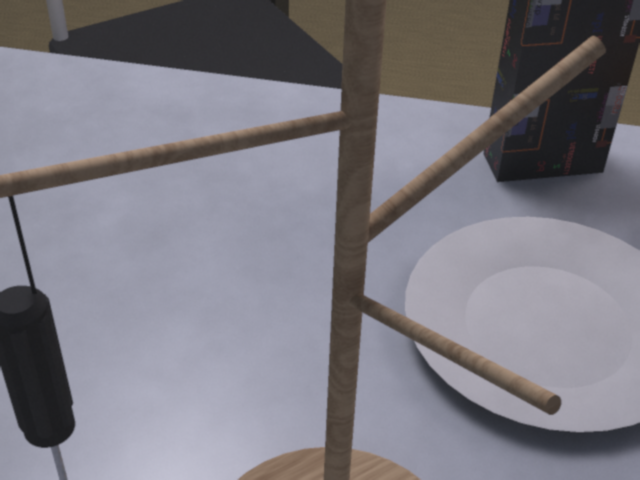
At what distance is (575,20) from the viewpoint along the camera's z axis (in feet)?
2.352

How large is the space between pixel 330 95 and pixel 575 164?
234 mm

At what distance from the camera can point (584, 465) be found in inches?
23.86

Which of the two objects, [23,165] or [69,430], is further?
[23,165]

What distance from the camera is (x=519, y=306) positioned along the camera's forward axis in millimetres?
701

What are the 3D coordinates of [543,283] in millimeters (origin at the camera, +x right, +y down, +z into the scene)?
(165, 32, 719)

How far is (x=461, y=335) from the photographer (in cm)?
67.5

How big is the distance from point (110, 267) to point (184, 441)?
0.563ft

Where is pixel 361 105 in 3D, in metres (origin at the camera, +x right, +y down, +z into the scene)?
(0.014, -0.046, 0.330)

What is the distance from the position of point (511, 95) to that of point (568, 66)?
1.241 ft

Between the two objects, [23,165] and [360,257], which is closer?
[360,257]

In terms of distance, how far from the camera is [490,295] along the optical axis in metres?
0.709

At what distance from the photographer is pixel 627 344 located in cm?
67.6

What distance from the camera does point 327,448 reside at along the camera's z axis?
1.528ft

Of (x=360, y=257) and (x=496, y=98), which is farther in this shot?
(x=496, y=98)

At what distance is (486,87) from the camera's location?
2.547 meters

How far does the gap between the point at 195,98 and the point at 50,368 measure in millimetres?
599
